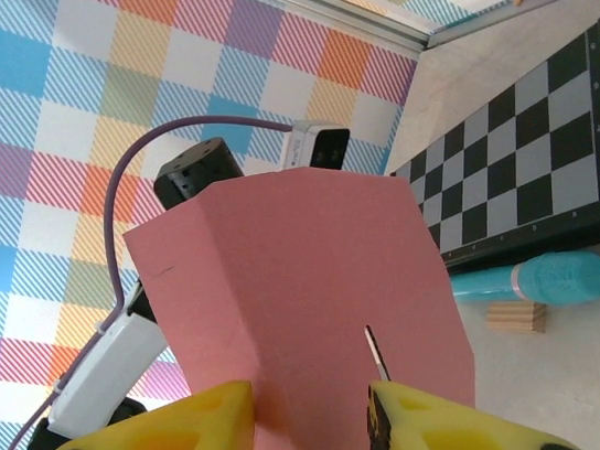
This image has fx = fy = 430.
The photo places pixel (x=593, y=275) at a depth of 33.0 centimetres.
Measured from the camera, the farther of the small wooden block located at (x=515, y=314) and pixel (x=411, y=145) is pixel (x=411, y=145).
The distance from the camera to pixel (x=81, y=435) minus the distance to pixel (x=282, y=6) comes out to -33.2 centimetres.
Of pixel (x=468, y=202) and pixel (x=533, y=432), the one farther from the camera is pixel (x=468, y=202).
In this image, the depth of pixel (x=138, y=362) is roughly 41.7 centimetres.
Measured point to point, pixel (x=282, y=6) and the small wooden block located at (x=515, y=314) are 64.0 centimetres apart.
